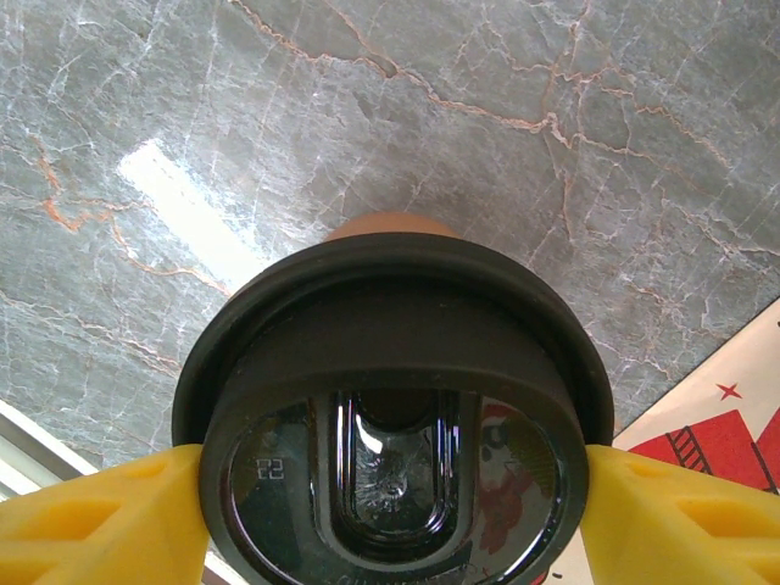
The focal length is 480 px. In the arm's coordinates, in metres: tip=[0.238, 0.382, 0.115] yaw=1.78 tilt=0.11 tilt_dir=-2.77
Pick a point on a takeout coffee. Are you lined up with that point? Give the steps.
Takeout coffee: at (391, 404)
Where the gripper would land: (396, 467)
Error right in the picture: about -0.001 m
Error up in the picture: about 0.019 m
Picture right, in the arm's axes = (cos(yaw), sin(yaw)) = (cos(1.78), sin(1.78)) = (-0.208, 0.978)
Picture up, in the arm's axes = (-sin(yaw), cos(yaw)) = (-0.978, -0.208)
Move = error right * picture right + error up * picture up = -0.001 * (-0.208, 0.978) + 0.019 * (-0.978, -0.208) = (-0.018, -0.005) m
Target = tip + move = (0.238, 0.382) + (-0.018, -0.005) = (0.220, 0.377) m
Length of the move = sqrt((-0.018)^2 + (-0.005)^2) = 0.019 m
Lined up (within 0.02 m)? 0.019 < 0.02, so yes
